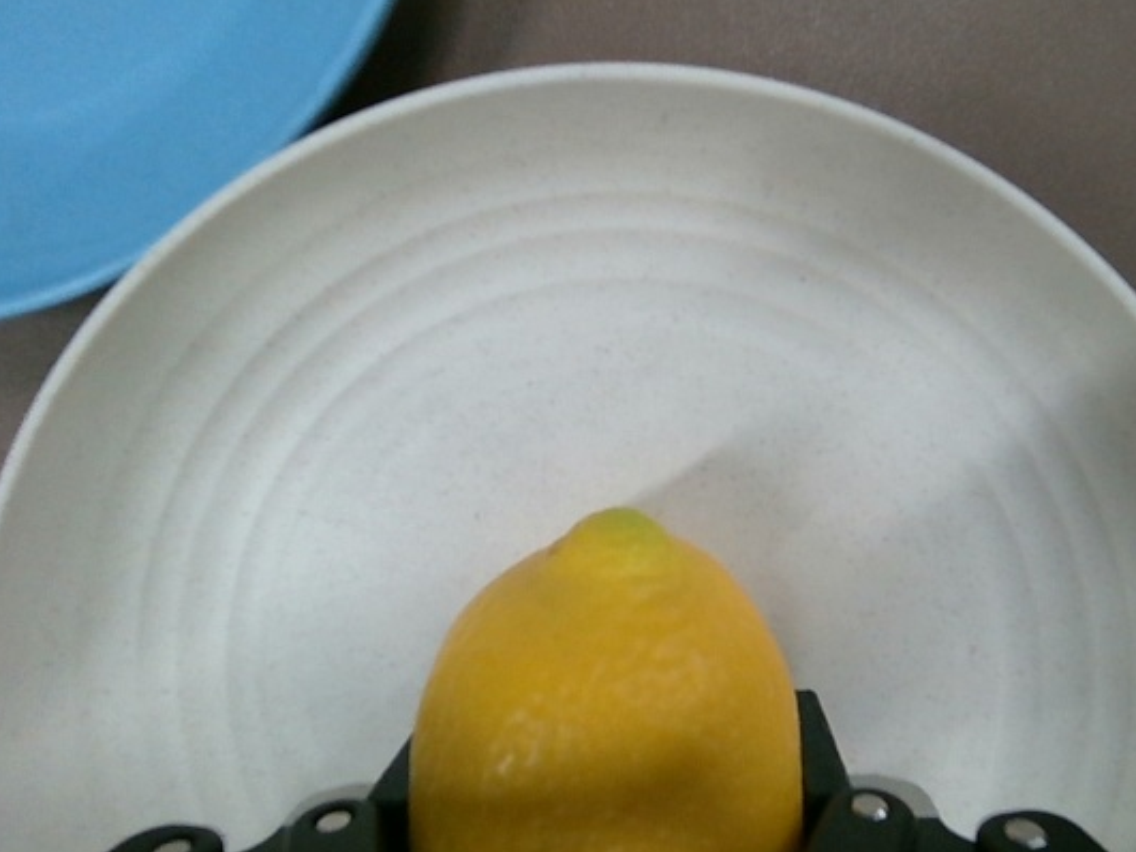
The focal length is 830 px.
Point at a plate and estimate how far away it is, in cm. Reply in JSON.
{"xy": [525, 300], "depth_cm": 15.2}
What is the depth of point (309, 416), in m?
0.152
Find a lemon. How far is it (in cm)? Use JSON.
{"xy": [604, 788], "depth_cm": 10.4}
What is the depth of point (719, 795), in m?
0.108
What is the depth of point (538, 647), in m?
0.114
